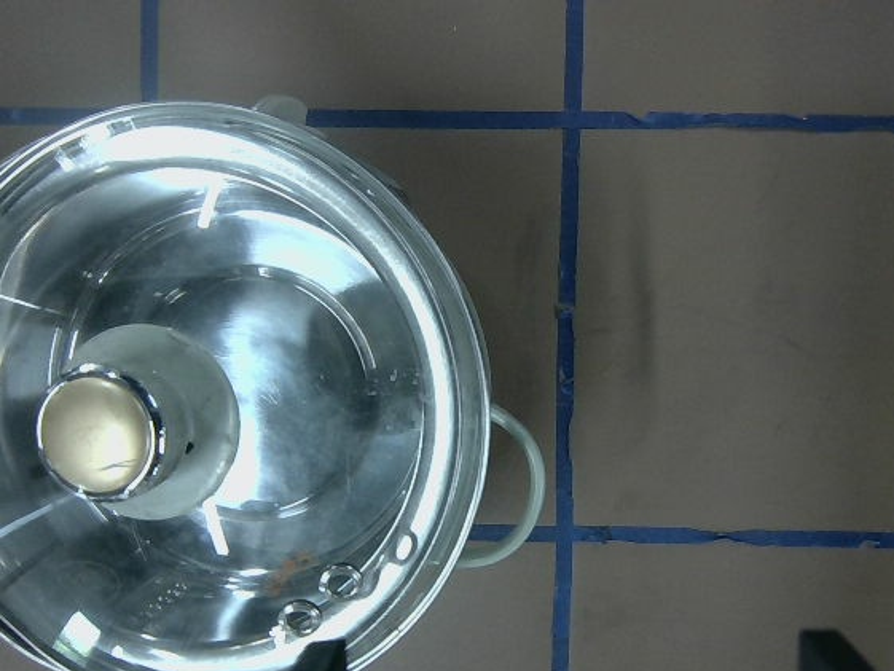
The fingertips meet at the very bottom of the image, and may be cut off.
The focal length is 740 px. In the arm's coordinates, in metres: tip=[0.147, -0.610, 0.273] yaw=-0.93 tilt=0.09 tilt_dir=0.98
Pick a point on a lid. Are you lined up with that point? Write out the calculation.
Lid: at (246, 375)
Going straight down, the gripper lands at: (550, 477)
Error right in the picture ≈ -0.153 m
Error up in the picture ≈ 0.062 m
Picture right, in the arm's axes = (cos(yaw), sin(yaw)) = (cos(-0.93), sin(-0.93)) = (0.598, -0.802)
Picture up, in the arm's axes = (-sin(yaw), cos(yaw)) = (0.802, 0.598)
Move = error right × picture right + error up × picture up = -0.153 × (0.598, -0.802) + 0.062 × (0.802, 0.598) = (-0.042, 0.160) m
Goal = tip + move = (0.147, -0.610) + (-0.042, 0.160) = (0.105, -0.450) m
Length of the move = √((-0.042)² + 0.160²) = 0.165 m
Lined up (within 0.02 m)? 0.165 ≥ 0.02, so no
